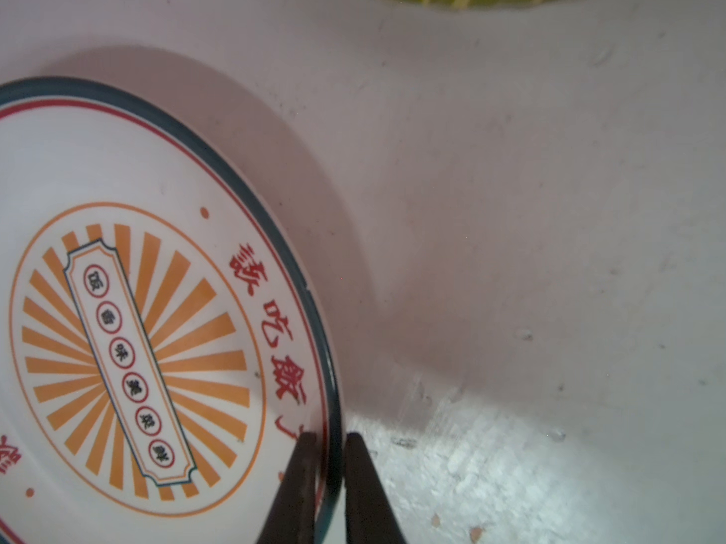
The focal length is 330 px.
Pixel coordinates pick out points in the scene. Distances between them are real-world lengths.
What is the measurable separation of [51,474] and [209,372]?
0.304 feet

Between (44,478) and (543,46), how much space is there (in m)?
0.22

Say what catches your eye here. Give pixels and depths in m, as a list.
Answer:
- orange-sunburst plate [108, 333]: 0.111 m

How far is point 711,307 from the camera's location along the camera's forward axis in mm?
89

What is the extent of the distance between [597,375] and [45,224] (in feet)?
0.58

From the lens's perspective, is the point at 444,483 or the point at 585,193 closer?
the point at 585,193

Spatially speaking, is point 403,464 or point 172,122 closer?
point 172,122

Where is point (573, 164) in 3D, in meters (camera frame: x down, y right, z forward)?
(-0.025, 0.050, 0.086)

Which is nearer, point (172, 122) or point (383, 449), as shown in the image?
point (172, 122)

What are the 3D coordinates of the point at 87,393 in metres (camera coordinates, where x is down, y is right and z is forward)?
(0.043, -0.105, 0.117)

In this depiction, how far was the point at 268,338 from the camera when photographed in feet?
0.33

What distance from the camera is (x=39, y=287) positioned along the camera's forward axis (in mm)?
111

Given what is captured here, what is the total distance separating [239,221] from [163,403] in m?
0.07

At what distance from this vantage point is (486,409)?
10.2 cm

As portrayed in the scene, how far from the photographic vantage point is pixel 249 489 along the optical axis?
0.374ft

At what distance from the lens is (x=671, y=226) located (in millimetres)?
86

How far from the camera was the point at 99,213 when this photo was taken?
10.2cm

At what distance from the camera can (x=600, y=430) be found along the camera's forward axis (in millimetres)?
99
